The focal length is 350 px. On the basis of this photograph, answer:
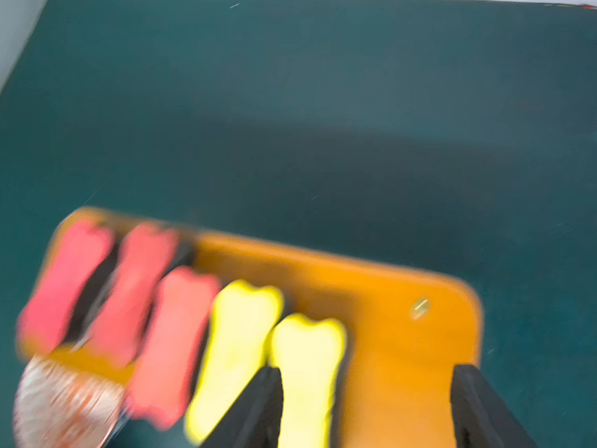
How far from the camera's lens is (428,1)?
384 mm

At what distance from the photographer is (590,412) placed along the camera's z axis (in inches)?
9.95

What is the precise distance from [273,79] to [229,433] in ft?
1.377

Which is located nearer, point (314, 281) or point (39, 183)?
point (314, 281)

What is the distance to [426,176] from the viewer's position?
33.9cm

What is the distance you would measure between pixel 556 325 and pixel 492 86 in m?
0.227

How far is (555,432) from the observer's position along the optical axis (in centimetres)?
25.9

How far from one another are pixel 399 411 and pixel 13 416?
47.3cm

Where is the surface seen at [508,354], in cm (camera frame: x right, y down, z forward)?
(18.1, 10.4, 28.2)

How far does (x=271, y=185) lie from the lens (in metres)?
0.404

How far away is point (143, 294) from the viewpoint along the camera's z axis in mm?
225

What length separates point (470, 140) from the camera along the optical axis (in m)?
0.330

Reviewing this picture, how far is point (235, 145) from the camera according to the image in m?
0.435

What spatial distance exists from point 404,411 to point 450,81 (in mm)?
315

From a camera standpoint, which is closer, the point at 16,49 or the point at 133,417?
the point at 133,417

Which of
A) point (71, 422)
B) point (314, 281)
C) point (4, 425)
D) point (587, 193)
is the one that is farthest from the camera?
point (4, 425)

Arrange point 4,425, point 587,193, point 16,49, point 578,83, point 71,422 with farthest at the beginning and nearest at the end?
point 16,49 → point 4,425 → point 71,422 → point 578,83 → point 587,193

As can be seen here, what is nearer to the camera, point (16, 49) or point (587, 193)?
point (587, 193)

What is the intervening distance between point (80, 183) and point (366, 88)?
397 mm

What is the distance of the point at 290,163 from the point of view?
15.81 inches

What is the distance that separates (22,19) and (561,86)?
797 millimetres

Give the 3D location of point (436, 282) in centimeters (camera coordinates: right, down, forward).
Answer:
(7.7, 3.0, 18.2)

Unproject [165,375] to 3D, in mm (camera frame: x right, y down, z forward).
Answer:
(-69, 75, 208)
